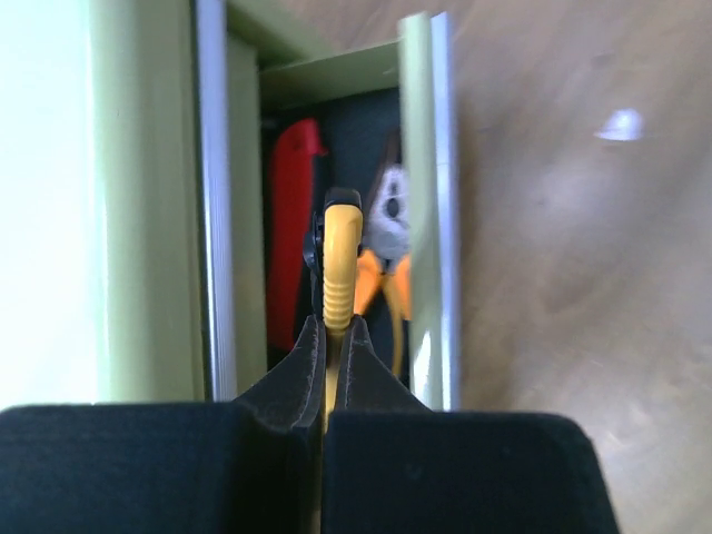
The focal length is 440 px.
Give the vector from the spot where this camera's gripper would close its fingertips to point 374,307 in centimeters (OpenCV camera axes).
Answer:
(1.6, 0.2, 11.2)

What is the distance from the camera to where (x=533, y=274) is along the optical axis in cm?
24.7

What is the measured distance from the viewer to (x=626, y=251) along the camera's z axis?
22.7 cm

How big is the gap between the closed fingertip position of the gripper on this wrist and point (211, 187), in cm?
7.2

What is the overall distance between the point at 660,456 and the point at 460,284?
13.7 centimetres

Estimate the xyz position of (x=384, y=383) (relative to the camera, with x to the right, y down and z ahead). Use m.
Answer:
(0.005, 0.023, 0.089)

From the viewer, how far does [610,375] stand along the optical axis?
9.20 inches

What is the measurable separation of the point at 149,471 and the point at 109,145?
12.2 cm

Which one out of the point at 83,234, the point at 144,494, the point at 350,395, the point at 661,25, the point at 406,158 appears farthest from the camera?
the point at 661,25

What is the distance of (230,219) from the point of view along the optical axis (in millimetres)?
177

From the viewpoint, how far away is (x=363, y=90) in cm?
26.3

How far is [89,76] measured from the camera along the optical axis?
124 millimetres

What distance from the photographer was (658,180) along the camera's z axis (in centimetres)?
22.0

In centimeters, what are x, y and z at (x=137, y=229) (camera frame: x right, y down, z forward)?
(-6.6, -1.3, 12.9)

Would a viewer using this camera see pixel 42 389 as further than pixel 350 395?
Yes

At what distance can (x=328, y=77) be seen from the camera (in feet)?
0.788

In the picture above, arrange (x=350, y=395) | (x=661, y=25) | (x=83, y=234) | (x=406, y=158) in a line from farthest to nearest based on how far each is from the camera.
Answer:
1. (x=661, y=25)
2. (x=406, y=158)
3. (x=83, y=234)
4. (x=350, y=395)

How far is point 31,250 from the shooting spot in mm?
131

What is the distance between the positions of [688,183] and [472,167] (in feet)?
0.353

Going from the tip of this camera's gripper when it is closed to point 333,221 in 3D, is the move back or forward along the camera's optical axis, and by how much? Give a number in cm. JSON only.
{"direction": "back", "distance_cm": 3.4}

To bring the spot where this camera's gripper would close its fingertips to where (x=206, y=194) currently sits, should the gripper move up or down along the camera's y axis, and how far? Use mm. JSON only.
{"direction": "up", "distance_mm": 48}

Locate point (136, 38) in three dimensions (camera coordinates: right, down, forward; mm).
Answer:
(-68, -72, 132)

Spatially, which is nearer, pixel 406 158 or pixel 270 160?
pixel 406 158

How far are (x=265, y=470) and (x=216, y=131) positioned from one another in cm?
14.9

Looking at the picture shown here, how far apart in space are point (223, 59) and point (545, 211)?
181 mm

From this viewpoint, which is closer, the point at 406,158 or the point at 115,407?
the point at 115,407

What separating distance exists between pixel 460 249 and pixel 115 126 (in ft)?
0.635
